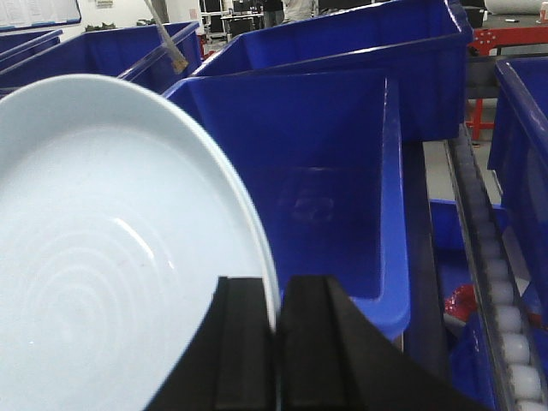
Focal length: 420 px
<question>What's the depth to the pale bluish-white plate at <112, 258>?</question>
<answer>Approximately 17.0 centimetres.</answer>
<question>depth of pixel <464, 43></question>
<answer>Approximately 59.6 centimetres.</answer>
<question>Would pixel <372, 33> be farther from the viewpoint than pixel <26, 219>?</question>
<answer>Yes.</answer>
<question>Taking pixel <77, 344> as the reference, how far behind it is pixel <87, 60> in depth?</question>
<answer>Approximately 101.8 centimetres.</answer>
<question>Compare the depth of pixel <110, 111> and pixel <198, 355>. Which is farther?</question>
<answer>Pixel <110, 111>.</answer>
<question>Find the distance between pixel <26, 219> and the pale bluish-white plate at <112, 258>.</question>
<answer>Approximately 4.7 centimetres.</answer>
